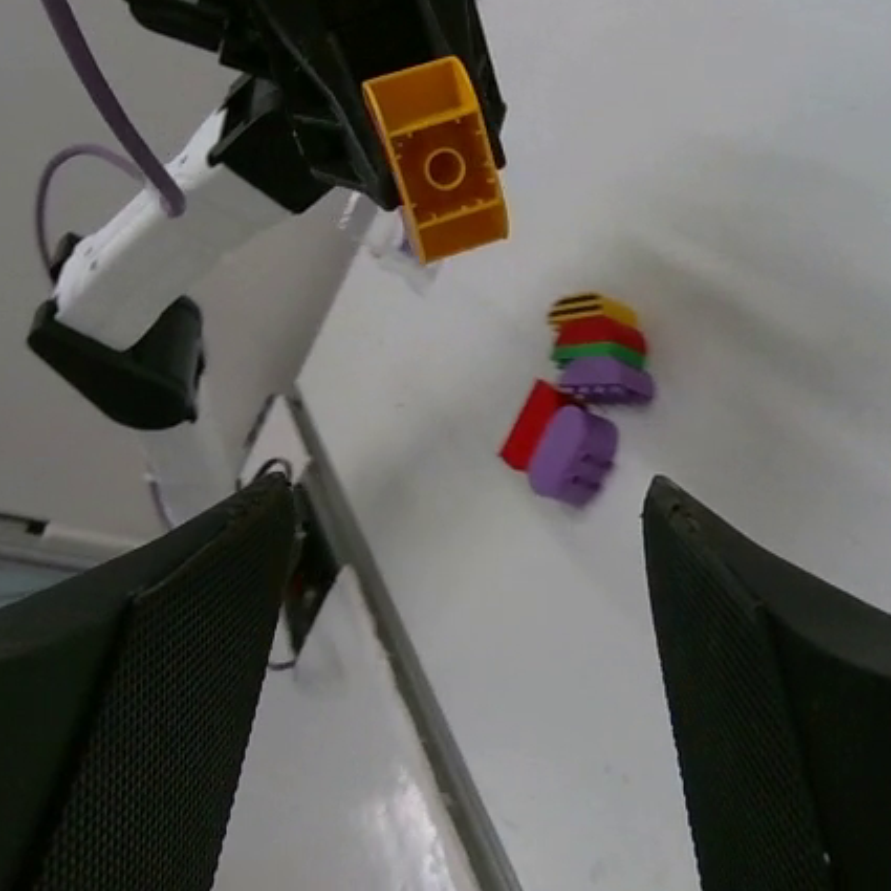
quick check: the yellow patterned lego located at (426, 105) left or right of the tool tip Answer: Left.
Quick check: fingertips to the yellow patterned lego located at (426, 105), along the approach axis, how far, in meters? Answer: About 0.159 meters.
